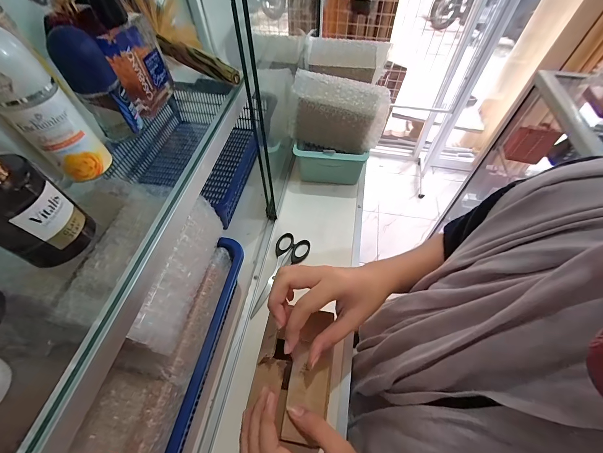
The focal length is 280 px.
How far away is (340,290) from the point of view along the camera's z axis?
0.873 ft

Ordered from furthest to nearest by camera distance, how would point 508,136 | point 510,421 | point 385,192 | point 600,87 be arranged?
1. point 385,192
2. point 508,136
3. point 600,87
4. point 510,421

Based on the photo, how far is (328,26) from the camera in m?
1.320

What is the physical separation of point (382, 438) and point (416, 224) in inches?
64.88

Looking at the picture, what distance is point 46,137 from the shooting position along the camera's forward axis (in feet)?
0.655

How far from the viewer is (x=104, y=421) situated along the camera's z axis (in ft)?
0.889

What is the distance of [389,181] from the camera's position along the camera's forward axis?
1.987 metres

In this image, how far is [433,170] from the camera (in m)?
2.027

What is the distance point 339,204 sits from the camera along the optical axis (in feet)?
1.764

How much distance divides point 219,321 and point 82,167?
242mm

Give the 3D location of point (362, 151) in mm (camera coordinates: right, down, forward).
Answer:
(112, -137, 502)

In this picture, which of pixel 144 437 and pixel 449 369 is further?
pixel 144 437

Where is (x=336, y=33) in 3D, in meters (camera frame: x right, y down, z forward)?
(0.171, -0.954, 1.365)

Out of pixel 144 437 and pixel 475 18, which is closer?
pixel 144 437

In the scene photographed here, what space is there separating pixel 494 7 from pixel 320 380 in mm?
1832

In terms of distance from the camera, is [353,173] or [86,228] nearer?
[86,228]

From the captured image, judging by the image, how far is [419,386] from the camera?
252 mm

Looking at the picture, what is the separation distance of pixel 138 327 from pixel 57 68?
22.0 centimetres

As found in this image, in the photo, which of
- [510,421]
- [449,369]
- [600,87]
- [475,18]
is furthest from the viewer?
[475,18]

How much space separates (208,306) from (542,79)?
3.491 ft

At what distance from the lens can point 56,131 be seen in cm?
20.1

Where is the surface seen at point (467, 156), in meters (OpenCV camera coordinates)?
(1.266, -0.533, 2.107)

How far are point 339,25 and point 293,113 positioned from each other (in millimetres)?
1182
